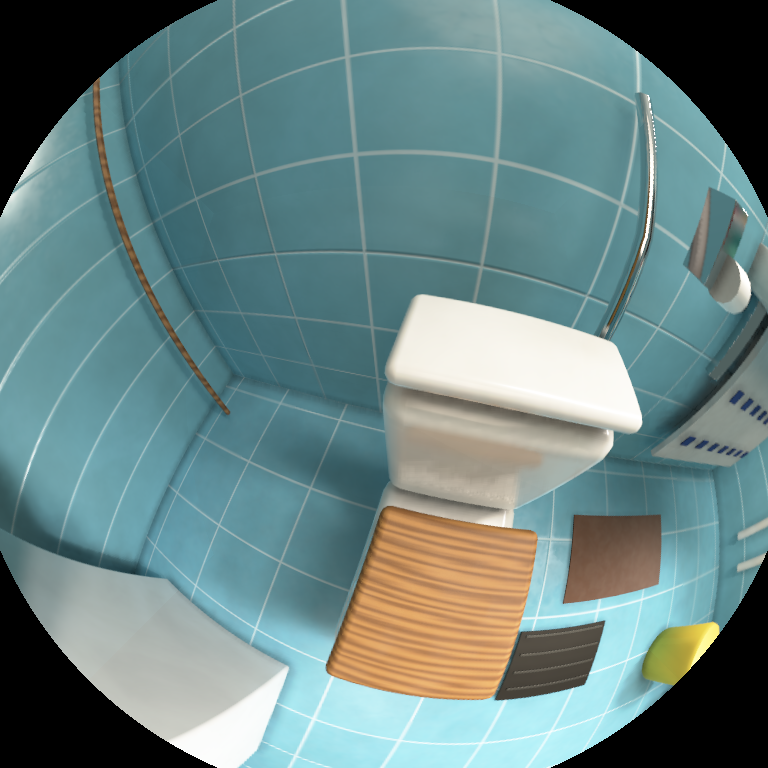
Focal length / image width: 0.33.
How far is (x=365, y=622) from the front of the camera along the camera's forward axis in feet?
0.824

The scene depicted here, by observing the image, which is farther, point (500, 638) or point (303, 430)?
point (303, 430)

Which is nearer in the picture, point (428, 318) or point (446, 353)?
point (446, 353)

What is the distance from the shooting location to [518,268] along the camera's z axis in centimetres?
42.0

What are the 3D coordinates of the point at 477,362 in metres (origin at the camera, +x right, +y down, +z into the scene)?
(0.086, -0.020, 0.221)

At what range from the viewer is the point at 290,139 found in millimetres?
308

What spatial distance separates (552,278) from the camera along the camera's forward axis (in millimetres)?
404

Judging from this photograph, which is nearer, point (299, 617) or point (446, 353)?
point (446, 353)

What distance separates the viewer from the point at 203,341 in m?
0.944

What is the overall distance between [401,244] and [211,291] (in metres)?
0.716

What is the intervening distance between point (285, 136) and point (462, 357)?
0.549 metres

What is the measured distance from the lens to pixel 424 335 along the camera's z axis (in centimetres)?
24.5

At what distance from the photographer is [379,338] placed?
699 mm

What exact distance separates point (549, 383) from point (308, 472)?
2.835 feet

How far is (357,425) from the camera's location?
988mm

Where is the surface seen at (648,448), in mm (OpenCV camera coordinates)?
(1189, 290, 655)

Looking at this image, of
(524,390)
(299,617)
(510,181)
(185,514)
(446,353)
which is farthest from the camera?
(185,514)

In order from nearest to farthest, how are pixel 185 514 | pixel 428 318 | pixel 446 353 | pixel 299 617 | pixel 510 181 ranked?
pixel 446 353
pixel 428 318
pixel 510 181
pixel 299 617
pixel 185 514

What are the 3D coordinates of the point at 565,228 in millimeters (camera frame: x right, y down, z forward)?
(334, -286, 316)

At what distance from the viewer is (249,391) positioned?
112.0cm

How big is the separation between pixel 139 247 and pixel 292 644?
1.454 m

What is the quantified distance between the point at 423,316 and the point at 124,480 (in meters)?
1.210

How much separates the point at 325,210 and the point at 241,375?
1.013 m
